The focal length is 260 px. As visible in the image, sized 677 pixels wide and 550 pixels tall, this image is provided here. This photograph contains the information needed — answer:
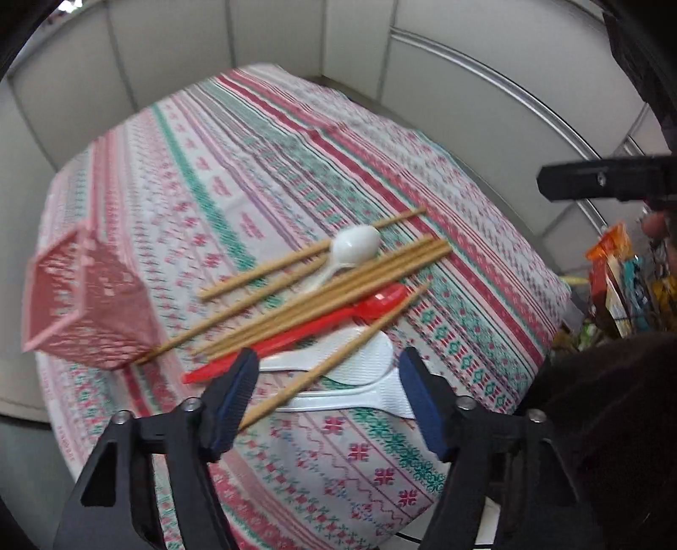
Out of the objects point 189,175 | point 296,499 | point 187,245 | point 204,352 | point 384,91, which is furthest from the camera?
point 384,91

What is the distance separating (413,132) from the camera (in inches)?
12.94

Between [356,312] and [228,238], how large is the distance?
0.14 metres

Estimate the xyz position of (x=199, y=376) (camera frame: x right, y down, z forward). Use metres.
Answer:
(-0.101, 0.070, 0.173)

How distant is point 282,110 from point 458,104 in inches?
21.82

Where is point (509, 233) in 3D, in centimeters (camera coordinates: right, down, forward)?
(22.6, -6.6, 26.7)

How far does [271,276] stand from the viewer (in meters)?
0.22

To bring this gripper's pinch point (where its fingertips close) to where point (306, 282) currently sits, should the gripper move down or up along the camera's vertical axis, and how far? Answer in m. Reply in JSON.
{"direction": "up", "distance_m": 0.038}

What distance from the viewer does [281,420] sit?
17.3 cm

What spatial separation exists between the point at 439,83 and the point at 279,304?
792mm

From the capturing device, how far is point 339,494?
0.15 meters

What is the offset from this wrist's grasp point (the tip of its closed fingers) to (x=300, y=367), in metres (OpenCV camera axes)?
(-0.023, 0.027, 0.059)

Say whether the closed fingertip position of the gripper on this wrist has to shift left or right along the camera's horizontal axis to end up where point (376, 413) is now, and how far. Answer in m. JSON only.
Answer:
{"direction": "right", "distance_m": 0.035}

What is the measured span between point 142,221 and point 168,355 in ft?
0.53

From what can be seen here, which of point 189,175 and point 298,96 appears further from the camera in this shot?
point 298,96

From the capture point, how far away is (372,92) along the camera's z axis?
2.578 feet

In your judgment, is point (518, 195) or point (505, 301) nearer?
point (505, 301)

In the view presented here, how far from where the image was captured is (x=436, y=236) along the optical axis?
25.3 cm

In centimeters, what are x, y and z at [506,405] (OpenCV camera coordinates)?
(16.5, 11.3, 18.4)

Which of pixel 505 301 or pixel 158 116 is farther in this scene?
pixel 158 116

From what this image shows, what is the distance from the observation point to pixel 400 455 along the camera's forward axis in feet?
0.54

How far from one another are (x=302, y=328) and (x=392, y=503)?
16.2cm

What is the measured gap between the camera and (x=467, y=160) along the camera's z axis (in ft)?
2.16

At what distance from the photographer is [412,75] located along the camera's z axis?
601 mm

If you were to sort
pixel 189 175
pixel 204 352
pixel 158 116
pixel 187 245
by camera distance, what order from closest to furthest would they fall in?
pixel 204 352 → pixel 187 245 → pixel 189 175 → pixel 158 116

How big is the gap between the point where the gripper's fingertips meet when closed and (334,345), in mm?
71
